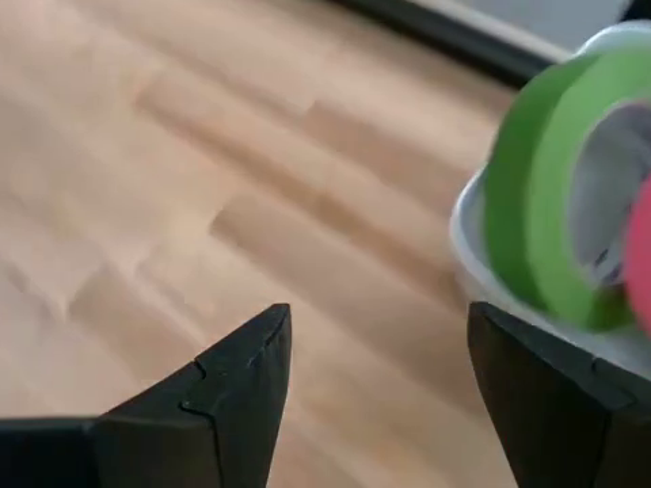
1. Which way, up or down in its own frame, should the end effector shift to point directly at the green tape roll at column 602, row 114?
Up.
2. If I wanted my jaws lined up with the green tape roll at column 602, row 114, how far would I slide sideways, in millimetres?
90 mm right.
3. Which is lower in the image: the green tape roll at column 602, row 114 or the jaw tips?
The jaw tips.
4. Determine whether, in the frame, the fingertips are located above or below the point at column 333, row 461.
Above.
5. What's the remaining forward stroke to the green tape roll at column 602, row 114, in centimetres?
Approx. 8.1 cm.
